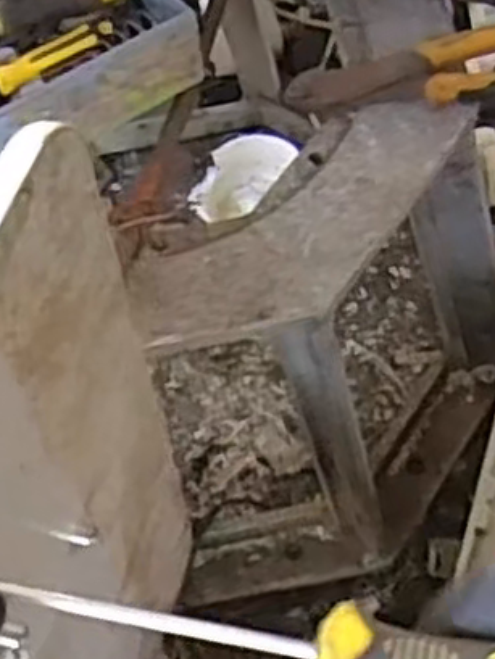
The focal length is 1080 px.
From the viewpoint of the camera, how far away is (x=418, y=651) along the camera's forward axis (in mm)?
203

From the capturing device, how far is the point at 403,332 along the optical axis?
3.130ft

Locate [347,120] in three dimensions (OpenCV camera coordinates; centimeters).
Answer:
(5.8, -12.2, 62.2)

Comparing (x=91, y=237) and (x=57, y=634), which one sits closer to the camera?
(x=91, y=237)

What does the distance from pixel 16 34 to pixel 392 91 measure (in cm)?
22.9

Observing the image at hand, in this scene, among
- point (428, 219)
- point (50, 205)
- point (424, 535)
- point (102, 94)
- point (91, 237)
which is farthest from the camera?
point (424, 535)

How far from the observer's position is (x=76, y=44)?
0.631 metres

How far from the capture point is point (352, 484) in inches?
29.54

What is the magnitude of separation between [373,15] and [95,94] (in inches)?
7.33

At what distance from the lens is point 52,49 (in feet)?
2.059

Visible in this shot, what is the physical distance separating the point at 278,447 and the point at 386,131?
375mm

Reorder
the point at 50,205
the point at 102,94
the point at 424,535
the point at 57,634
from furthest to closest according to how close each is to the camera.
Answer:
the point at 424,535
the point at 102,94
the point at 57,634
the point at 50,205

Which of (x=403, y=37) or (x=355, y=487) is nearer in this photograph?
(x=403, y=37)

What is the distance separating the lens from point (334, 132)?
620 mm

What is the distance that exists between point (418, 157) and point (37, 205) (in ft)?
1.218

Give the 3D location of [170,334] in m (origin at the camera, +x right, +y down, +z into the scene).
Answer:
(-0.041, 0.002, 0.581)

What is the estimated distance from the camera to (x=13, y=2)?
25.19 inches

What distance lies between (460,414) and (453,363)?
43 millimetres

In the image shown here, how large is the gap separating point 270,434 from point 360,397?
3.35 inches

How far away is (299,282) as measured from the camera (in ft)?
1.925

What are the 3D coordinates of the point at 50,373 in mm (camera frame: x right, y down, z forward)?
(-56, 12, 313)

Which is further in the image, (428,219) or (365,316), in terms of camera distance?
(365,316)

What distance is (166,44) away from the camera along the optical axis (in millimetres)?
619
